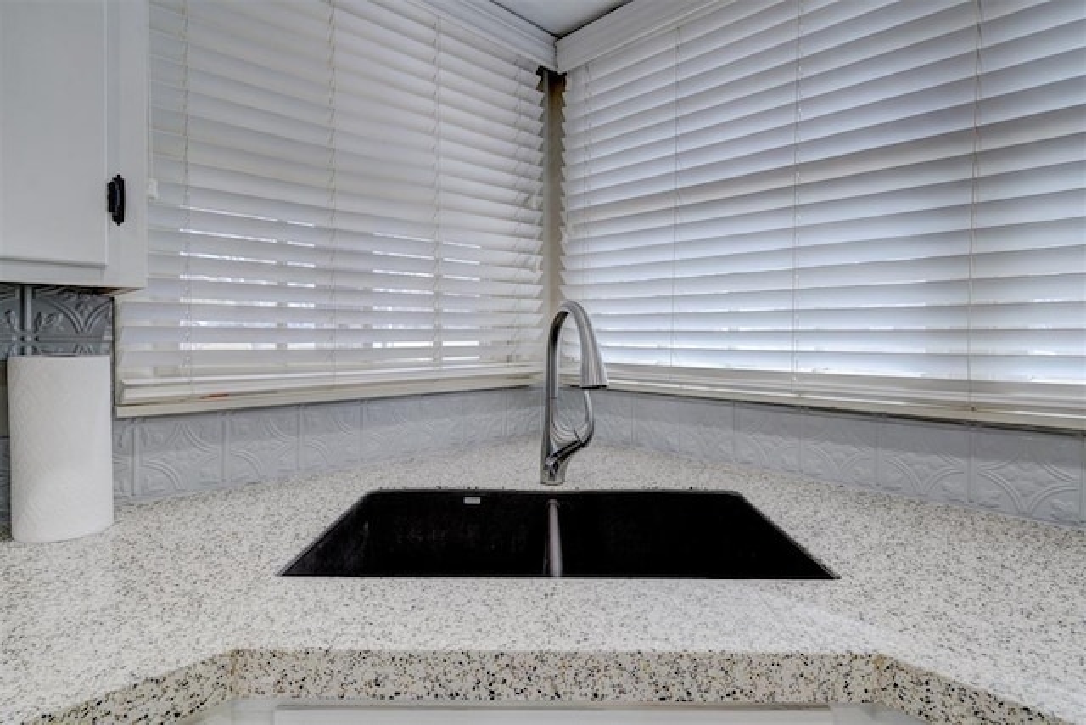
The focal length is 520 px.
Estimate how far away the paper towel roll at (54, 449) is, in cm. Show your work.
Endpoints: (60, 355), (61, 541)
True size ≈ 28.9 cm
Size in the image = sqrt((61 - 60)^2 + (541 - 355)^2) = 186 px
Distance from the camera = focal length * true size / size in the image = 520 * 28.9 / 186 = 80.8 cm
